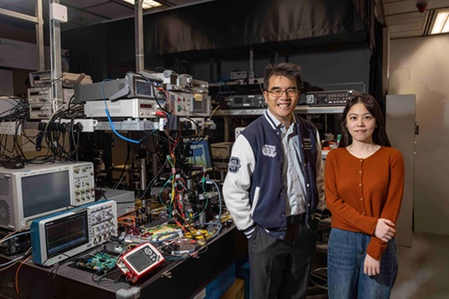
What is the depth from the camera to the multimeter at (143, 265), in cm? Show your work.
Edges: (122, 273), (156, 248)
Real span across the line of sight: about 16.5 cm
Apparent span = sqrt((156 - 122)^2 + (273 - 248)^2) = 42 px
Focal length: about 350 px
Distance from the camera = focal length * real span / apparent span = 350 * 16.5 / 42 = 137.5 cm
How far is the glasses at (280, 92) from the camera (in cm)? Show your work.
Edges: (267, 91), (298, 91)
Real span across the line of sight: about 15.4 cm
Apparent span = 298 - 267 = 31 px
Distance from the camera = focal length * real span / apparent span = 350 * 15.4 / 31 = 173.9 cm
